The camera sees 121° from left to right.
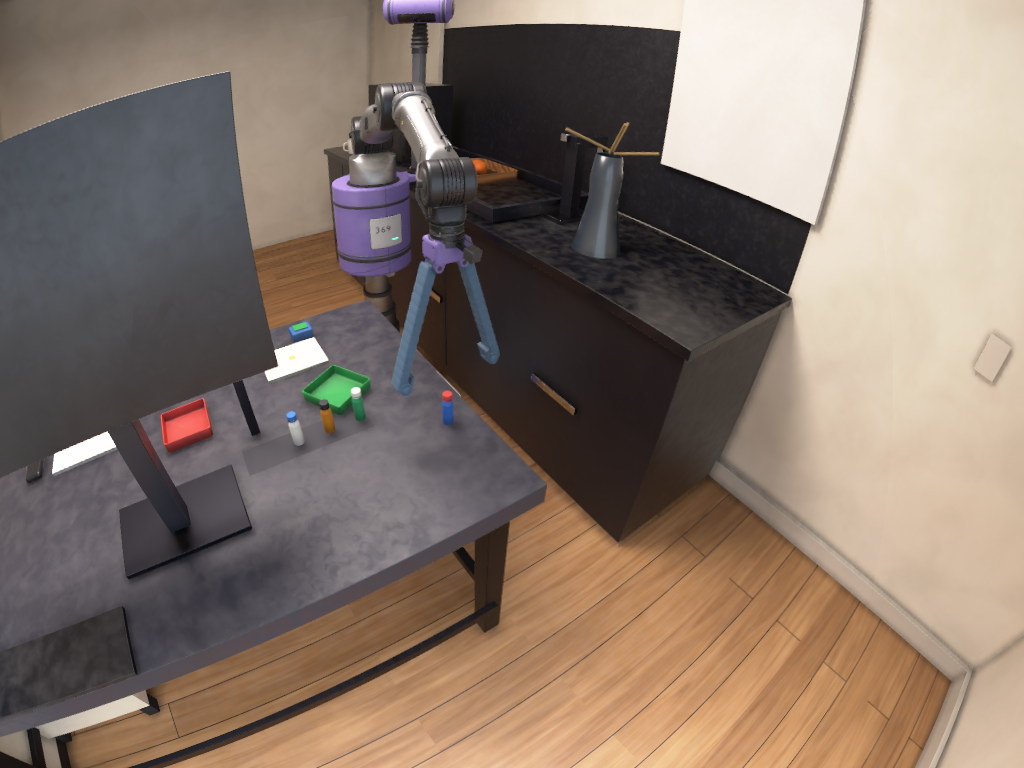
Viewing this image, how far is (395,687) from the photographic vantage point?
4.158 feet

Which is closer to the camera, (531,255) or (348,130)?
(531,255)

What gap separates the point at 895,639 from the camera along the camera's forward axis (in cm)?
133.7

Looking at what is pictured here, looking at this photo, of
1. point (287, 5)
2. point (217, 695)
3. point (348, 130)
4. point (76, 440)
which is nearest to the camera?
point (76, 440)

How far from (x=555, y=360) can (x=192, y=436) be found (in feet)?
3.858

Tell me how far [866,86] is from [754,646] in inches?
74.15

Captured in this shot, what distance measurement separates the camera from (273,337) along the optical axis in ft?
4.504

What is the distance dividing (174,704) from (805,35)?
2.928 m

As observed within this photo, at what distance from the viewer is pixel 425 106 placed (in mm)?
862

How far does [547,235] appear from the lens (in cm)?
172.1

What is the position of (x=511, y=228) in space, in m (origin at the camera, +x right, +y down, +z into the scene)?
(-0.002, -0.583, 1.756)

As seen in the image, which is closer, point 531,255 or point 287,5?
point 531,255

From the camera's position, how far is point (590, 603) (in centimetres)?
155.4

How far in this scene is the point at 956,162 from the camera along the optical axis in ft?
2.812

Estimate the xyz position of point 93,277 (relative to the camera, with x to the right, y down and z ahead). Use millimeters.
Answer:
(-587, -149, 491)

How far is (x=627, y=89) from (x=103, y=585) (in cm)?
232.4

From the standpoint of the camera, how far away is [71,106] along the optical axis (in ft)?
6.869

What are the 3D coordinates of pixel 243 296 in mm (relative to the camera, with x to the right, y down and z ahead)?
(-418, -136, 668)

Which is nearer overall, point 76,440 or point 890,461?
point 76,440

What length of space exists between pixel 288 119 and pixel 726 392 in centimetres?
384.7

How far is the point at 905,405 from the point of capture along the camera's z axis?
48.79 inches

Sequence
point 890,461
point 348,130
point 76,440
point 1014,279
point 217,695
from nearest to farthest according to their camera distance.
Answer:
point 76,440 → point 1014,279 → point 217,695 → point 890,461 → point 348,130

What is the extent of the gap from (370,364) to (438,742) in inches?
44.34
